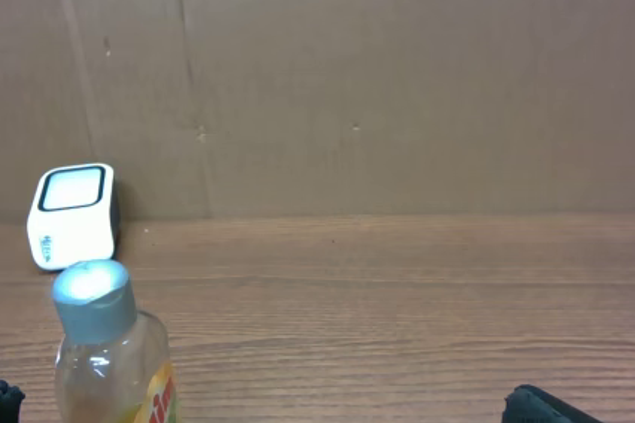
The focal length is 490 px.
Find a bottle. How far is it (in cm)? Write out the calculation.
Pixel: (117, 393)
Edges: (57, 400), (171, 373)
Size in the image = √((171 − 57)² + (400 − 373)²) = 117 px
Actual size ≈ 4.9 cm
Depth = focal length × actual size ÷ size in the image = 490 × 4.9 ÷ 117 = 20.5 cm
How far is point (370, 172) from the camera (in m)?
0.608
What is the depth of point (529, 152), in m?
0.573
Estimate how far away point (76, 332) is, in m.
0.196
